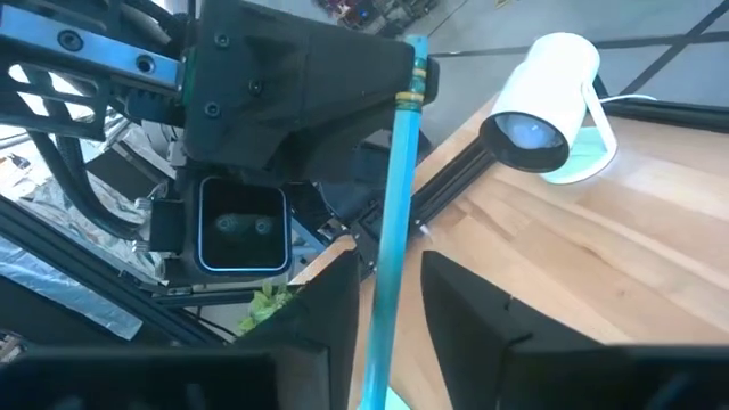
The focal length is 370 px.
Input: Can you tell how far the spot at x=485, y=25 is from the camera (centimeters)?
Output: Roughly 394.9cm.
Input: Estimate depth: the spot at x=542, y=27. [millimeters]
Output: I'd estimate 2990mm.
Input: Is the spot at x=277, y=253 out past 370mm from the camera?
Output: No.
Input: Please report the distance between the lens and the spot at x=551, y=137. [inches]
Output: 17.5in or so.
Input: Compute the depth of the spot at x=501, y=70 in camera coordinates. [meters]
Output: It's roughly 2.901m from the lens.
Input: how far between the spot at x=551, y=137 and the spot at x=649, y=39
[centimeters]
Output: I'd say 219.0cm.
